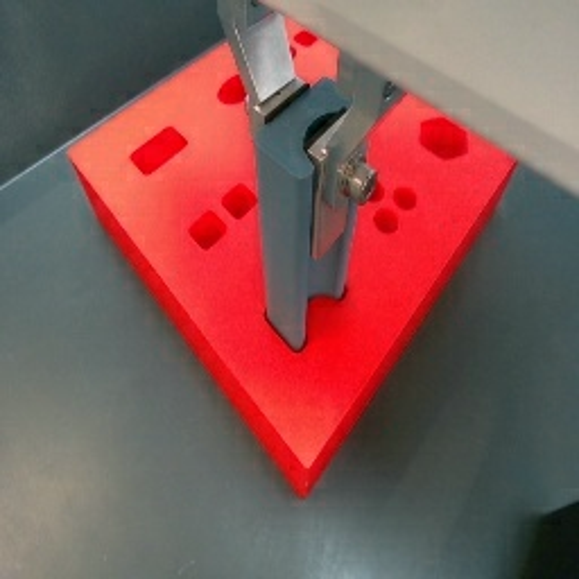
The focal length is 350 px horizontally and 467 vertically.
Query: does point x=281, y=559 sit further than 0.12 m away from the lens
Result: Yes
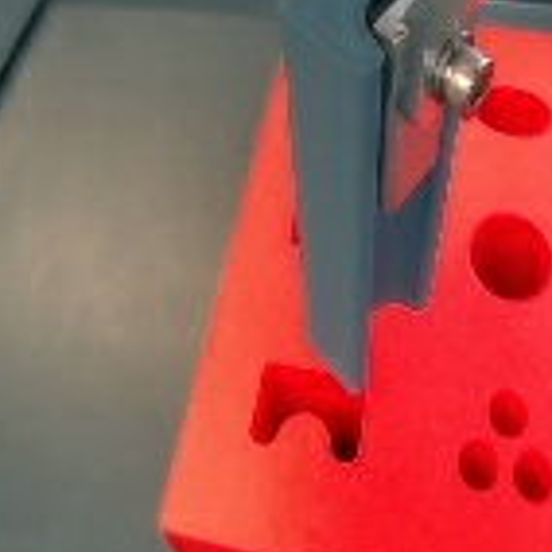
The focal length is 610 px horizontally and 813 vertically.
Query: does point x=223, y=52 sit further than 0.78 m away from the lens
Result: No
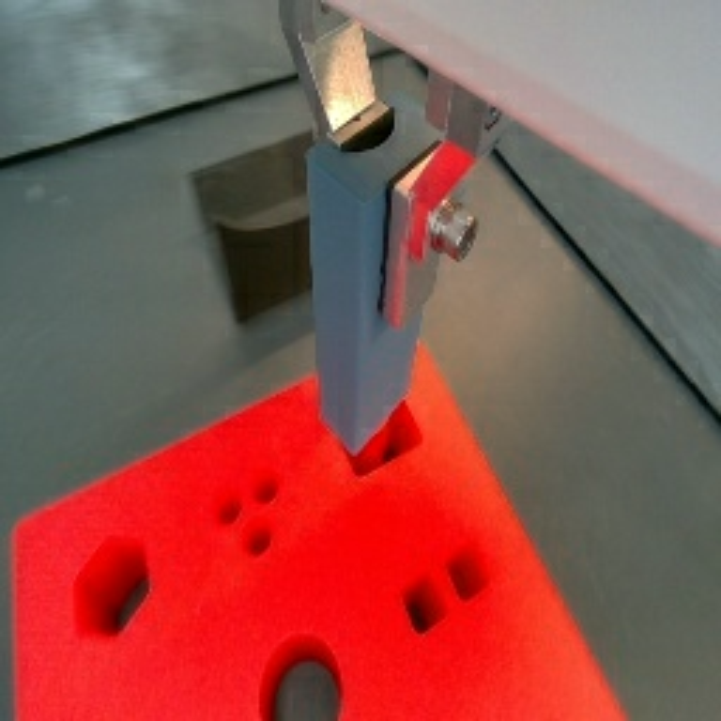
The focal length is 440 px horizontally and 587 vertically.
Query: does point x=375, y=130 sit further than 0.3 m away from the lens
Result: No
